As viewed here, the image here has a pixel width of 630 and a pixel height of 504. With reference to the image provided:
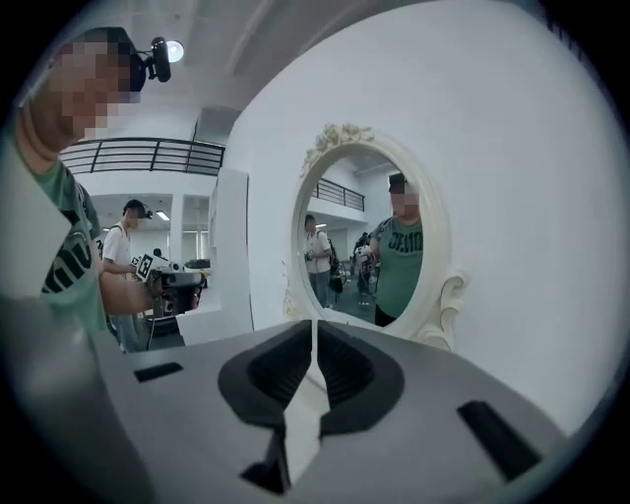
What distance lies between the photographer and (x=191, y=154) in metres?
2.235

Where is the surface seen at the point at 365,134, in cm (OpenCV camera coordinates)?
(13.1, -29.7, 31.7)

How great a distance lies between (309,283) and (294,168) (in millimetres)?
481

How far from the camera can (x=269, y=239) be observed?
774mm

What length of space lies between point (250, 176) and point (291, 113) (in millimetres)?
598

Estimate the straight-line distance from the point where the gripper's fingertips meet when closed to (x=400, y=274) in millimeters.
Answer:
298

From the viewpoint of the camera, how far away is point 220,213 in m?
0.987

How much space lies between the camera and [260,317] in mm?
940

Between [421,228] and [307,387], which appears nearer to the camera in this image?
[421,228]

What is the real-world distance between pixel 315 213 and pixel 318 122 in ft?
1.153

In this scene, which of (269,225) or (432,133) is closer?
(432,133)

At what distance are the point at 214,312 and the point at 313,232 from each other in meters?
1.013

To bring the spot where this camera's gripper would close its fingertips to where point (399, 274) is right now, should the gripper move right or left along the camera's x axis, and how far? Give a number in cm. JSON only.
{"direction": "right", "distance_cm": 20.7}

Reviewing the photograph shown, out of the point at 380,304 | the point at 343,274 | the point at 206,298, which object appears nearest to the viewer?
the point at 380,304

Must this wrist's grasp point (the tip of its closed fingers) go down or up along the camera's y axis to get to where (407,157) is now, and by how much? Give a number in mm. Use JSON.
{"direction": "up", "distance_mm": 252}

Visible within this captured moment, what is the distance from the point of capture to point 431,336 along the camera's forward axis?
233 mm

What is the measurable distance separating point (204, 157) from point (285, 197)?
329.0cm

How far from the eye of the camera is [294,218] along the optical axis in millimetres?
581

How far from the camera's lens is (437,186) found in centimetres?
22.5

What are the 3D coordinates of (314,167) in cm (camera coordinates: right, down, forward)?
(-0.1, -28.5, 48.2)

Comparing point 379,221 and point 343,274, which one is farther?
point 343,274

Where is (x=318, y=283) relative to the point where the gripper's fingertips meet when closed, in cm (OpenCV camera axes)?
(2.1, 7.9, 44.8)

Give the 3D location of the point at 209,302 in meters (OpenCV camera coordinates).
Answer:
(-0.936, 0.474, 1.116)

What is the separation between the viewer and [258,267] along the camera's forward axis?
0.916 metres

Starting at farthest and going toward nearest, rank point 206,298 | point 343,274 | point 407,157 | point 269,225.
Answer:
point 206,298, point 269,225, point 343,274, point 407,157

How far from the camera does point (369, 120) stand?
0.312m

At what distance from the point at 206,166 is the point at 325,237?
11.193 ft
